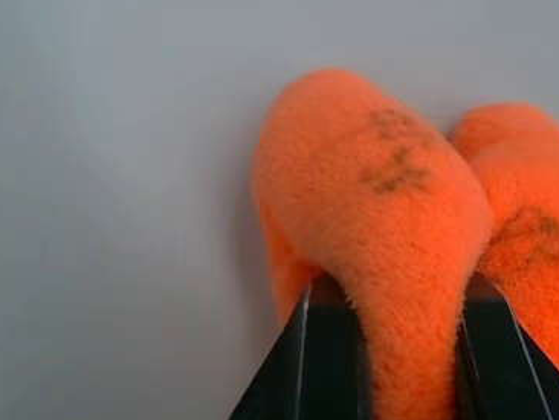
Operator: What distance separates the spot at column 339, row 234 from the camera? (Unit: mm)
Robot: 80 mm
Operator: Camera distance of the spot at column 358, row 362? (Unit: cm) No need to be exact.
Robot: 6 cm
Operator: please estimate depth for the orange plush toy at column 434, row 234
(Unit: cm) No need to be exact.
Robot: 7 cm
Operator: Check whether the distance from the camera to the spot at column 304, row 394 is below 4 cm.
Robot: no
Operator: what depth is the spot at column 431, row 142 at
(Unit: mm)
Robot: 92 mm
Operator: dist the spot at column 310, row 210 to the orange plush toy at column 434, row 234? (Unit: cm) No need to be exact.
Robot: 2 cm
